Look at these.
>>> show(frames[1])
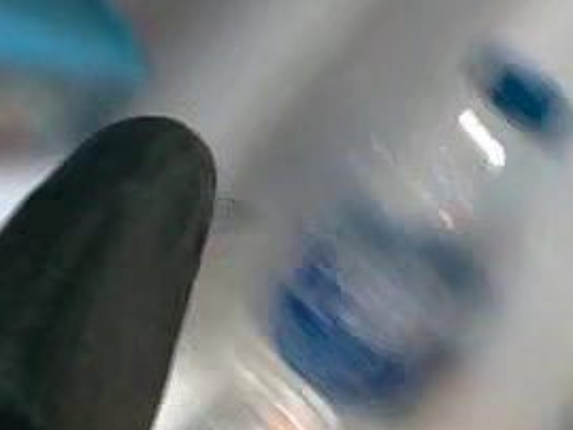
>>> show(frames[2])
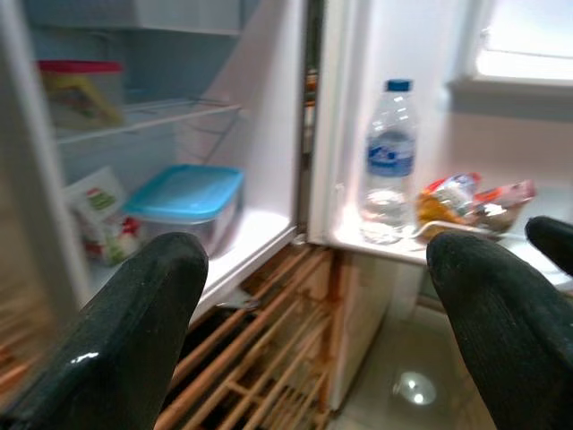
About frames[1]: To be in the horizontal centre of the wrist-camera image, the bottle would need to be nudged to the left.
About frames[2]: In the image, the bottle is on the right.
